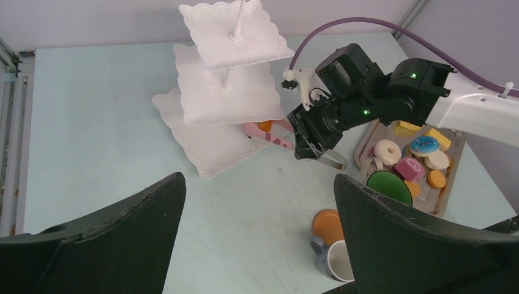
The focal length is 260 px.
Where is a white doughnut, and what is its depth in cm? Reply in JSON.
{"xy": [388, 153], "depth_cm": 66.3}
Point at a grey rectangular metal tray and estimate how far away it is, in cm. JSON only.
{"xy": [429, 202], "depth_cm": 65.8}
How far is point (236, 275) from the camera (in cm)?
49.6
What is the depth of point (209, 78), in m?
0.524
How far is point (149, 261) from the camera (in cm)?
10.0
